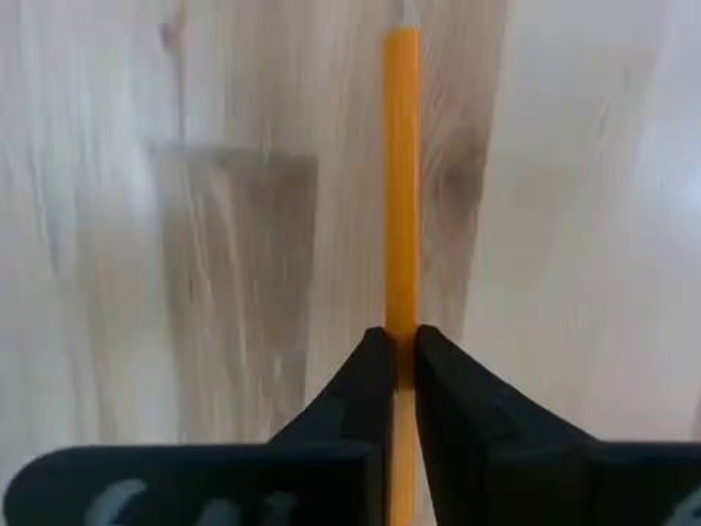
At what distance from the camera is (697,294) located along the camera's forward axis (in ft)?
0.463

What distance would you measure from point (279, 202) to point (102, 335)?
2.15 inches

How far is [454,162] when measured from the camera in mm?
121

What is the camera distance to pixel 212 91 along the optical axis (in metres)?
0.108

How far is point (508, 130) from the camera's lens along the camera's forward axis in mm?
121

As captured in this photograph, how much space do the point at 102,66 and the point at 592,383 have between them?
15.6 centimetres

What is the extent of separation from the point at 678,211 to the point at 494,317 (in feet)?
0.202

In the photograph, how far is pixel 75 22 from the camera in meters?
0.101

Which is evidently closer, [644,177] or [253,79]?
[253,79]

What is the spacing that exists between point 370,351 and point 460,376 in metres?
0.019

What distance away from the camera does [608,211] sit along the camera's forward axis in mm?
130

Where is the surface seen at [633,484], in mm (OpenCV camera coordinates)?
(21, 17, 35)

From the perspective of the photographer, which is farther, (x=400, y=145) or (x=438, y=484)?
(x=400, y=145)

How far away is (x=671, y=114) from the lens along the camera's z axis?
0.415 ft

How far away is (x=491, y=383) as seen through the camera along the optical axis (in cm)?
7.5

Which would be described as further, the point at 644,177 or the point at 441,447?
the point at 644,177

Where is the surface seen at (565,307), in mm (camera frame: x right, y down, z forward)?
(62, 13, 135)

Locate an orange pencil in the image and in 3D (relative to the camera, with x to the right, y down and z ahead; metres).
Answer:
[400,176], at (0.011, -0.019, 0.104)
